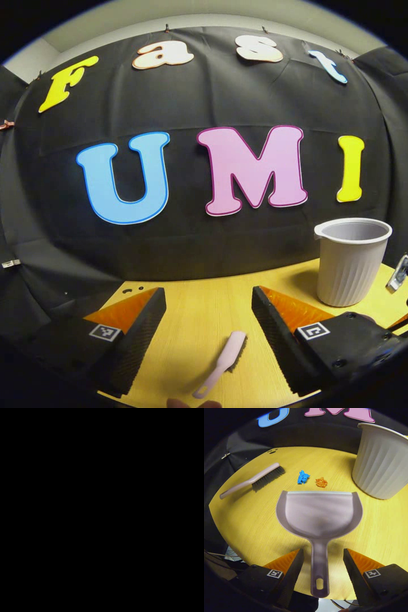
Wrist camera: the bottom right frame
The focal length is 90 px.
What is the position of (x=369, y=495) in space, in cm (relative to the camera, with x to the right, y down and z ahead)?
(20.2, -5.5, 23.7)

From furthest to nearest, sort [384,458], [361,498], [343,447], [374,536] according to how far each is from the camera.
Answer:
[343,447] > [361,498] > [374,536] > [384,458]

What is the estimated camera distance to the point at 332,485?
275mm

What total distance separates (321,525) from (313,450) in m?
0.52

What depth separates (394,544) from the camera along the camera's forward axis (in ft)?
0.47

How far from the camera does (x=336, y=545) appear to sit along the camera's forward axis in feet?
0.59

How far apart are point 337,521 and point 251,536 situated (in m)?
0.25

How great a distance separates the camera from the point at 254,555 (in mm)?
193

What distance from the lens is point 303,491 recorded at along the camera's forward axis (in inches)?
9.81

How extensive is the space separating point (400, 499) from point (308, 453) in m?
0.54

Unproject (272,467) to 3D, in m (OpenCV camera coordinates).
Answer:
(-0.134, -0.179, 0.289)

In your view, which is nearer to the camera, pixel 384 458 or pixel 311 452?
pixel 384 458

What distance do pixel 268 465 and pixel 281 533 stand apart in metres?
0.42

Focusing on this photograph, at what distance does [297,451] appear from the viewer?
0.48 metres

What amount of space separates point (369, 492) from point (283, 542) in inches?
11.52

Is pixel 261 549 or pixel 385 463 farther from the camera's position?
pixel 261 549

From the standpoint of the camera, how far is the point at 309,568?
162mm

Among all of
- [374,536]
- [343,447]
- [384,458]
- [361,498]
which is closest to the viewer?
[384,458]

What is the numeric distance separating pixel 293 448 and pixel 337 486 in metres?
0.56

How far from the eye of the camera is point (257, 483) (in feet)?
0.95

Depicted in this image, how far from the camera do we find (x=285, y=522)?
0.684 ft

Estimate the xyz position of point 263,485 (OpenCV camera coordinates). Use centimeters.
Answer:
(-17.0, -10.7, 31.7)

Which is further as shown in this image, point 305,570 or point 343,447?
point 343,447
